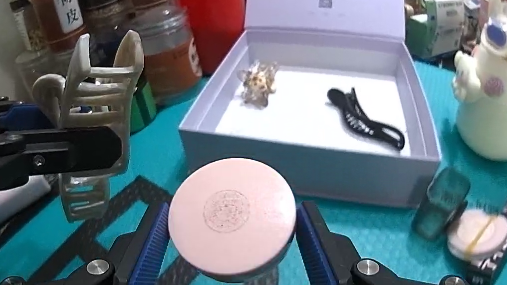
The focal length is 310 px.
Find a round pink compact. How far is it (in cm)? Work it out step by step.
Pixel: (232, 213)
Edges: (175, 248), (291, 190)
Apparent span = √((291 - 175)² + (248 - 190)²) = 130 px
Actual span ≈ 4.8 cm
Distance from the camera = focal length × actual span / apparent span = 310 × 4.8 / 130 = 11.4 cm
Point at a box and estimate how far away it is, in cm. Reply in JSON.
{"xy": [324, 13], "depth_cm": 37.8}
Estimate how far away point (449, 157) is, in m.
0.264
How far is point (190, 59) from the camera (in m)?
0.376
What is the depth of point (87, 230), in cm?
24.6
